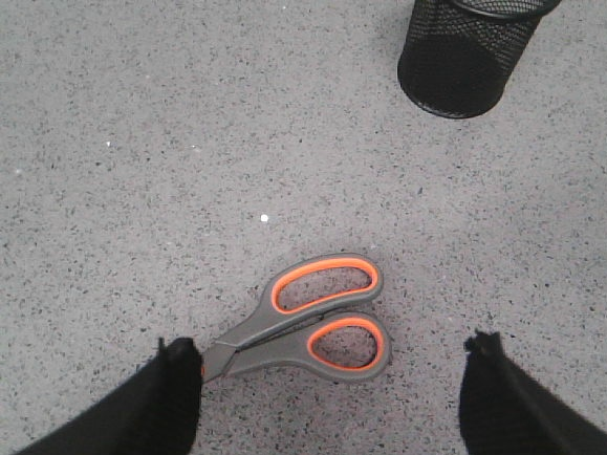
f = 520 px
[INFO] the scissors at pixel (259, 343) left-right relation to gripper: Left
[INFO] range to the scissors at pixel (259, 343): 11.6 in
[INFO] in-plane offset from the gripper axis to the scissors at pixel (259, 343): Left: 1.6 in, down: 3.6 in
